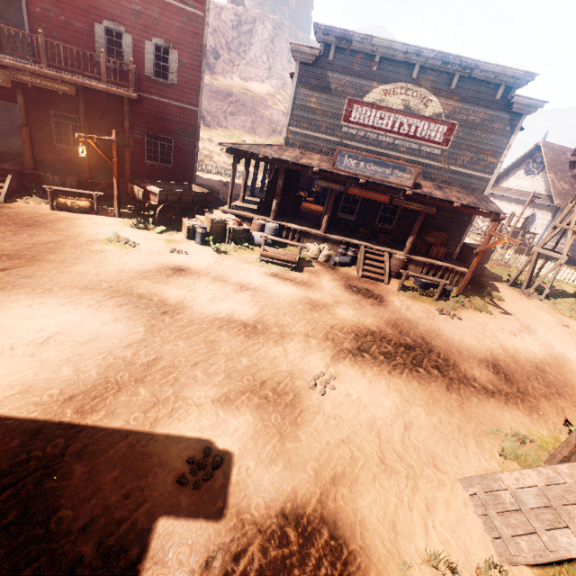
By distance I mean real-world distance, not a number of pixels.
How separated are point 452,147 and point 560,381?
10268 mm

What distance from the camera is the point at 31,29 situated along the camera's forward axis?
12.2m

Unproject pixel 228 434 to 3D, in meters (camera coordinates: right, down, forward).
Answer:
(-0.94, 2.30, 4.54)

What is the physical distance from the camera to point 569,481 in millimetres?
4395

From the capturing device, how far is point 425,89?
12.4m

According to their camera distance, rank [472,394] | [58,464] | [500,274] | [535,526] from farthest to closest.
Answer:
[500,274], [472,394], [535,526], [58,464]

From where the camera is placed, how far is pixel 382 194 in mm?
12445

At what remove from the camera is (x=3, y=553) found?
2.87 meters

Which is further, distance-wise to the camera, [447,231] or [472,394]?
[447,231]

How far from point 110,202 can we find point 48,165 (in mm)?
3597

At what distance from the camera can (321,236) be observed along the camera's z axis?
44.6 feet

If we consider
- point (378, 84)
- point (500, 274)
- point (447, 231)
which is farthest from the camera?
point (500, 274)

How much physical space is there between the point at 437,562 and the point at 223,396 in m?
3.70

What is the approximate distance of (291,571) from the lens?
3.24m

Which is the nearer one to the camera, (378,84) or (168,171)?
(378,84)

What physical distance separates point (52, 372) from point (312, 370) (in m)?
4.76

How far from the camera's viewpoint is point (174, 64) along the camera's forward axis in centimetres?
1441

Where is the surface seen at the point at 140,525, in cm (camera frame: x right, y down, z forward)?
(-168, 271, 330)

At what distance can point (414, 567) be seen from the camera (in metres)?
3.51

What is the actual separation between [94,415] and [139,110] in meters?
15.9

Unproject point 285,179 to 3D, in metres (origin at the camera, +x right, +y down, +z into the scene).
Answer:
(-0.11, -5.49, 14.59)

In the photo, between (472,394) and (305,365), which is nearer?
(305,365)

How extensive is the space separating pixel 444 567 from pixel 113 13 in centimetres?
2070
